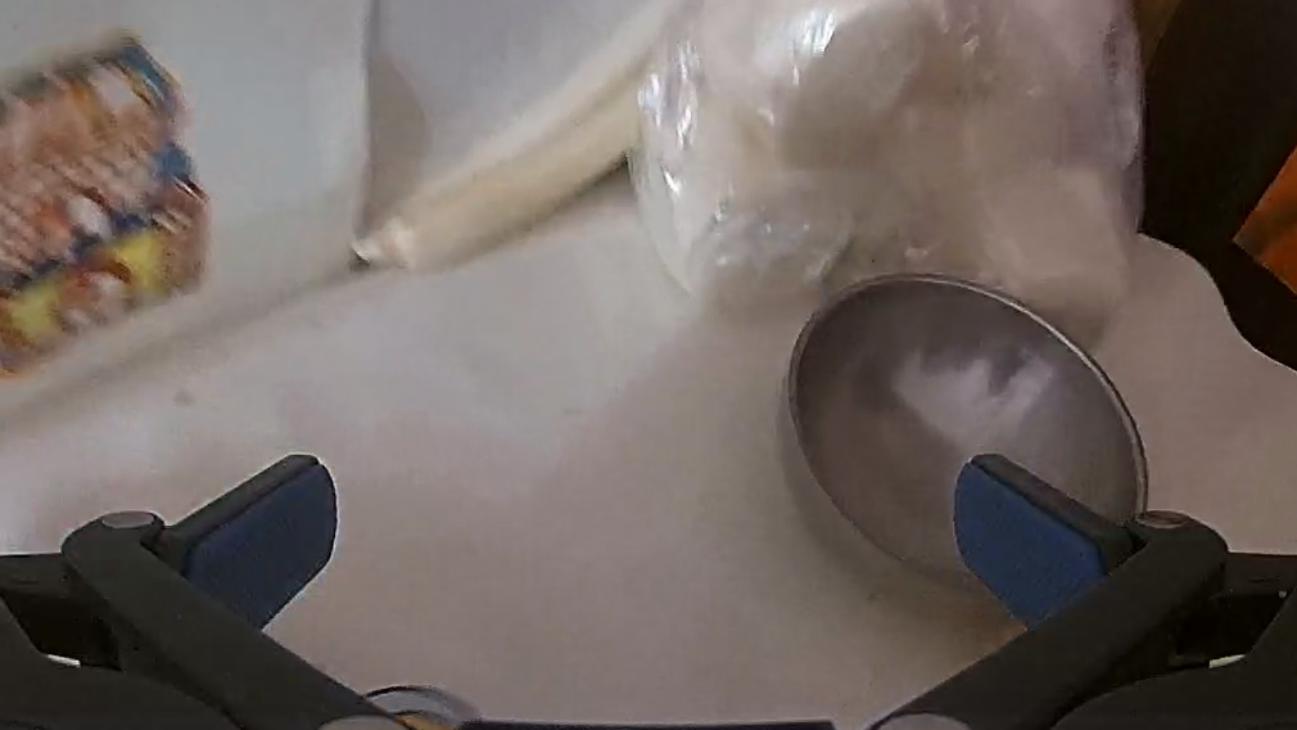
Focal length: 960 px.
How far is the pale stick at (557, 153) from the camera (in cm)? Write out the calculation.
Real size ≈ 3.6 cm
Opposite edges: (524, 112), (586, 189)
Size in pixels = √((586 - 524)² + (189 - 112)²) = 99 px
Depth = focal length · real size / size in pixels = 960 · 3.6 / 99 = 34.9 cm
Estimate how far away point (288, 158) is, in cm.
28.7
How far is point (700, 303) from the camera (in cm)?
35.4
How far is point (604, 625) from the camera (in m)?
0.264
